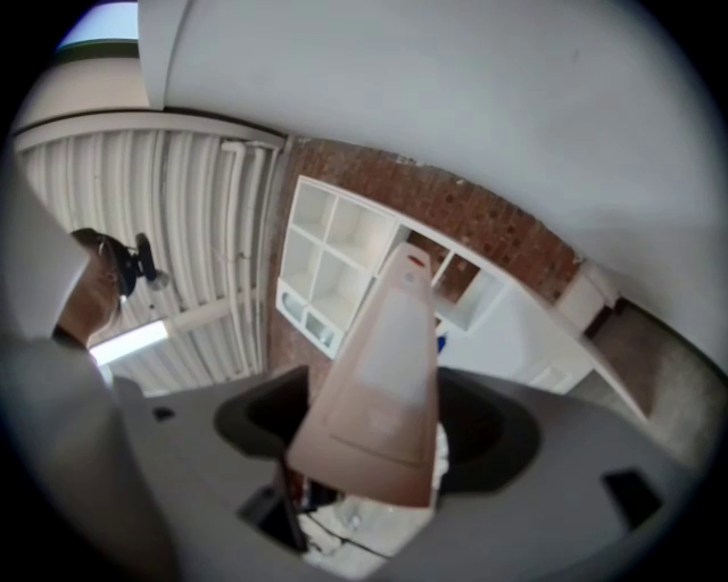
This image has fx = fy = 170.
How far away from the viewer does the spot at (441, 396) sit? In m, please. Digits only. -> 0.075
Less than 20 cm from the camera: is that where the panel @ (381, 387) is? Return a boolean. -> true
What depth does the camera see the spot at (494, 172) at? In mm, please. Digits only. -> 455
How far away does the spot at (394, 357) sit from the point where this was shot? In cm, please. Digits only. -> 8.8
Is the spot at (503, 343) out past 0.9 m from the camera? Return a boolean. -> false
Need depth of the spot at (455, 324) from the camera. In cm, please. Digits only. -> 66.2
